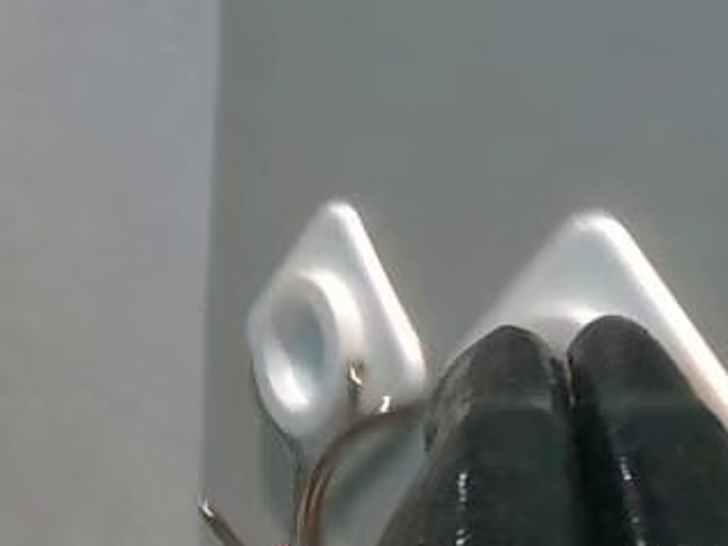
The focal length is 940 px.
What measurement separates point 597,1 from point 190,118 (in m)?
0.13

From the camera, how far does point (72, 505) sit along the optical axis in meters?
0.31

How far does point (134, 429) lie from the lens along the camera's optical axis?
0.27 m

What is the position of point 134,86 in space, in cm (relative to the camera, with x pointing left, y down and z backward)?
(6.3, -5.2, -27.3)

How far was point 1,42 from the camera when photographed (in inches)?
14.43

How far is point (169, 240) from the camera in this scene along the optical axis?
0.25m

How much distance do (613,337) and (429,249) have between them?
7.9 centimetres

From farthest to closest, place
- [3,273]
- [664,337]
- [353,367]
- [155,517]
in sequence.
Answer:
[3,273], [155,517], [353,367], [664,337]

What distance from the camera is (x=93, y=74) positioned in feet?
0.97

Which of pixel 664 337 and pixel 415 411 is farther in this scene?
pixel 415 411

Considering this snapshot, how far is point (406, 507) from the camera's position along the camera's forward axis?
71mm

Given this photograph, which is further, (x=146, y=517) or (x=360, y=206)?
(x=146, y=517)

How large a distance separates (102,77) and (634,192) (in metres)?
0.20

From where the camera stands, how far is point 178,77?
251 mm

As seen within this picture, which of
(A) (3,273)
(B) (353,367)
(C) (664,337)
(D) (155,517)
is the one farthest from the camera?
(A) (3,273)

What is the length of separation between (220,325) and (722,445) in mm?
172

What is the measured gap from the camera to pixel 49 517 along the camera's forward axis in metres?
0.32

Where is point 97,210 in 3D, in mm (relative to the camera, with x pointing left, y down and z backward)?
(79, -18, -293)

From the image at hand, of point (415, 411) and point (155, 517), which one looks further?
point (155, 517)

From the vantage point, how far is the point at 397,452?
6.82 inches

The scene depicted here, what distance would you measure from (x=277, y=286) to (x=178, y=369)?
0.07 metres

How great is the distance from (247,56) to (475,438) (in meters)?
0.17

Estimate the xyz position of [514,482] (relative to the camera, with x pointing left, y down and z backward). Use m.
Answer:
(-0.011, 0.015, -0.067)
